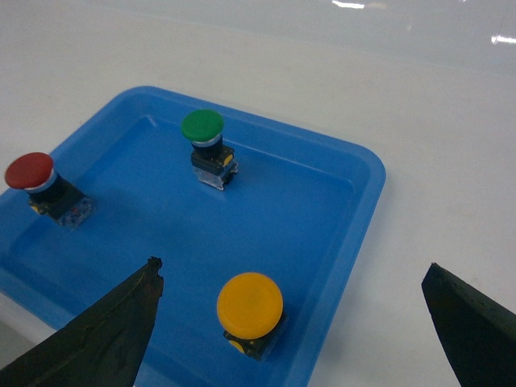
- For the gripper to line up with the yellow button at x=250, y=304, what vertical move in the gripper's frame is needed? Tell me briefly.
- The yellow button at x=250, y=304 is 76 mm down.
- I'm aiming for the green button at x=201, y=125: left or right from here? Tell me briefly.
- The green button at x=201, y=125? left.
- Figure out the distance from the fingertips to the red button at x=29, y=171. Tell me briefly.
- It's 269 mm.
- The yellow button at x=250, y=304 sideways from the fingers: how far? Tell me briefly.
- 18 mm left, more or less.
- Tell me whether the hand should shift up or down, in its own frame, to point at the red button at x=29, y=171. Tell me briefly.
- Move down.
